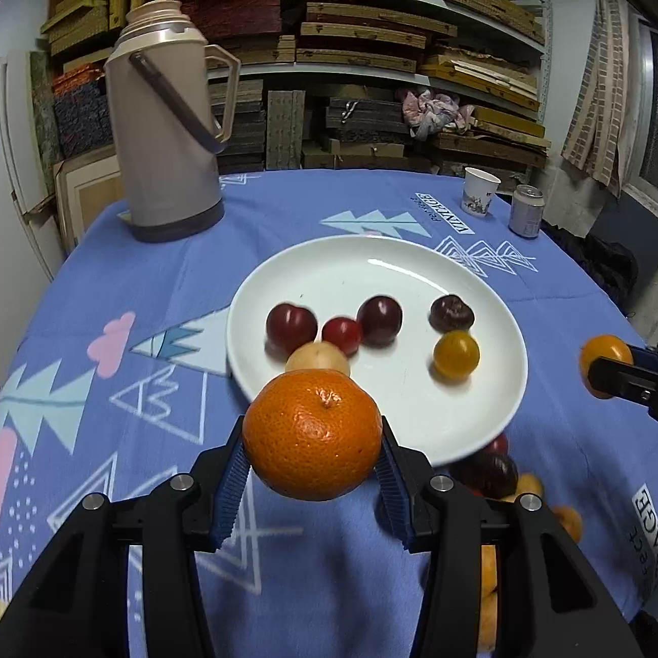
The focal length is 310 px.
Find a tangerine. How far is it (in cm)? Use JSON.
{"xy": [313, 428], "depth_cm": 8.6}
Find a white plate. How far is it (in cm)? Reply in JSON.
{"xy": [327, 275], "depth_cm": 32.1}
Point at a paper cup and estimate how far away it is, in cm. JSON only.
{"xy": [479, 183], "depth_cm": 45.4}
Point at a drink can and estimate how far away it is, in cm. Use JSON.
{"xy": [527, 202], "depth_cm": 41.2}
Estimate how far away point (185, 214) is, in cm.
39.5
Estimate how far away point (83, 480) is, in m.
0.172
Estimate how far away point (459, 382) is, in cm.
23.6
